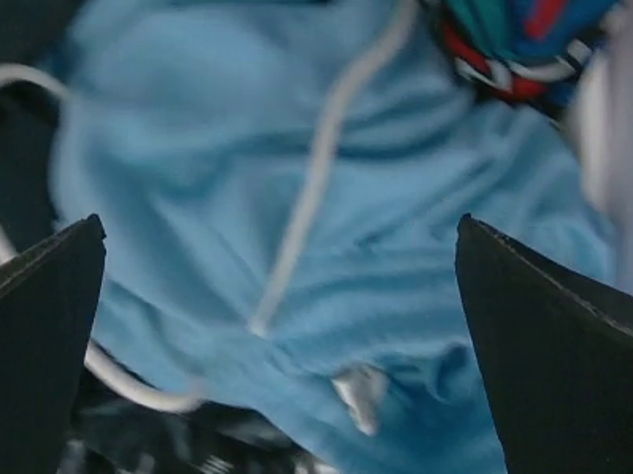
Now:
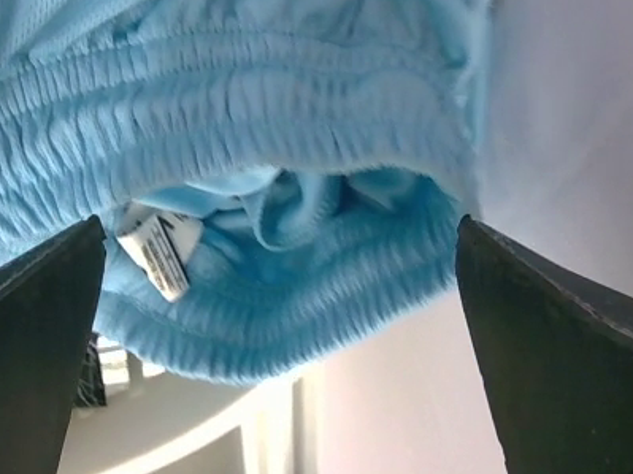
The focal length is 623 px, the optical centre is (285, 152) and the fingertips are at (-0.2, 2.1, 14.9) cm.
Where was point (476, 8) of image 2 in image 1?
[606, 239]
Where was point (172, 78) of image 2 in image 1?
[392, 276]
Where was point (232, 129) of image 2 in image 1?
[422, 312]
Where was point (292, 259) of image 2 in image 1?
[451, 411]
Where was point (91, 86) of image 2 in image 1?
[342, 277]
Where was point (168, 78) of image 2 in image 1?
[390, 276]
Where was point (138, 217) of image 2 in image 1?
[347, 367]
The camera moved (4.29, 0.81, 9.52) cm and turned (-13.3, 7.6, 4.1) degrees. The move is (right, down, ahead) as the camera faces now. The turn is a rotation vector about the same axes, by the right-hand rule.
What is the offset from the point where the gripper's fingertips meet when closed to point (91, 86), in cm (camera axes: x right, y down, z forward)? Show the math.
In image 1: (342, 277)
Lens distortion: small
Without the rotation = (342, 277) rotated by (13.3, -7.6, -4.1) degrees = (262, 129)
Shift in x = 262 - 91 = 171 px
Pixels from centre = 262 - 285 = -23 px
Depth = (focal length × move right - pixels from centre × move ahead) / shift = (623 × 4.29 - (-23) × 9.52) / 171 = (2672.67 - (-218.96)) / 171 = 2891.63 / 171 = 16.9 cm
Right of the camera = (x - centre x) × depth / focal length = (91 - 285) × 16.9 / 623 = -5.3 cm
Down from the camera = (y - centre y) × depth / focal length = (86 - 152) × 16.9 / 623 = -1.8 cm
Offset = (right, down, depth) - fingertips = (-5.3, -1.8, 16.9) - (-0.2, 2.1, 14.9) = (-5.1, -3.9, 2.0) cm
Between the fingers? no
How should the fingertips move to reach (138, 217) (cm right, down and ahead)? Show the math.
In image 1: (347, 367)
Lens distortion: small
Without the rotation = (347, 367) rotated by (13.3, -7.6, -4.1) degrees = (272, 212)
Shift in x = 272 - 138 = 134 px
Pixels from centre = 272 - 285 = -13 px
Depth = (focal length × move right - pixels from centre × move ahead) / shift = (623 × 4.29 - (-13) × 9.52) / 134 = (2672.67 - (-123.76)) / 134 = 2796.43 / 134 = 20.9 cm
Right of the camera = (x - centre x) × depth / focal length = (138 - 285) × 20.9 / 623 = -4.9 cm
Down from the camera = (y - centre y) × depth / focal length = (217 - 152) × 20.9 / 623 = 2.2 cm
Offset = (right, down, depth) - fingertips = (-4.9, 2.2, 20.9) - (-0.2, 2.1, 14.9) = (-4.7, 0.1, 6.0) cm
Between the fingers? no
